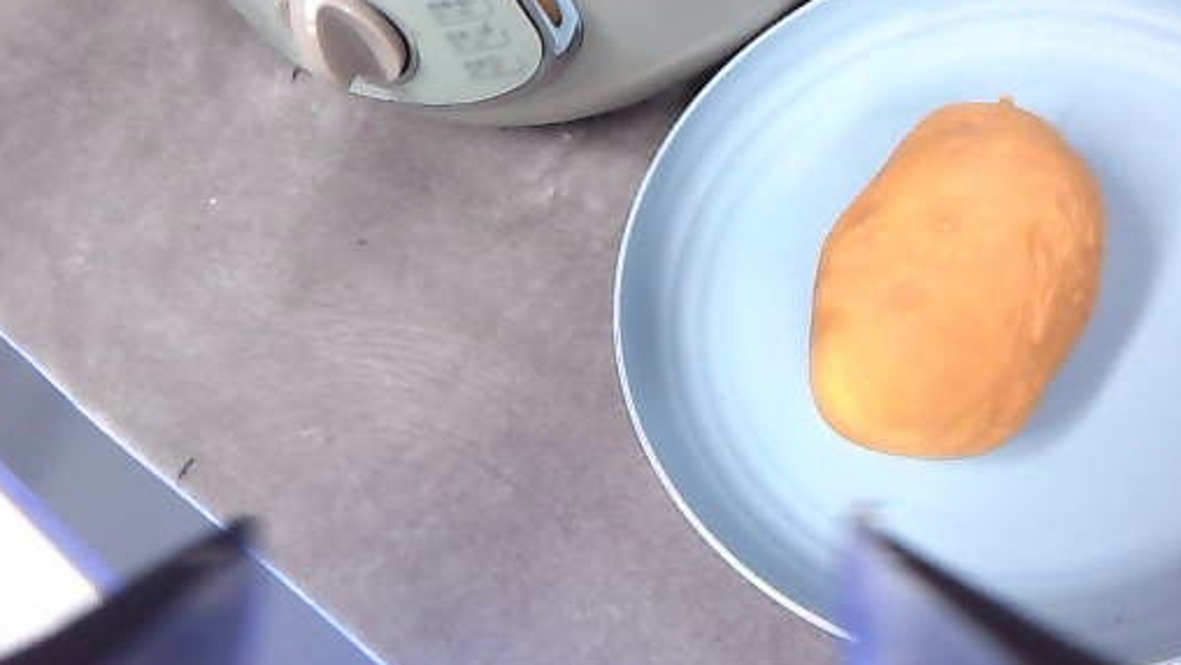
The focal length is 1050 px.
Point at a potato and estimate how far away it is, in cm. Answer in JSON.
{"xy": [956, 291], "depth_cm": 23.4}
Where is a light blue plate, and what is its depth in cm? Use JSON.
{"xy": [1121, 519], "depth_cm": 25.5}
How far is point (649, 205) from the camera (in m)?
0.313
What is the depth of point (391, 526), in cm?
33.3
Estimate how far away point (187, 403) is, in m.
0.380
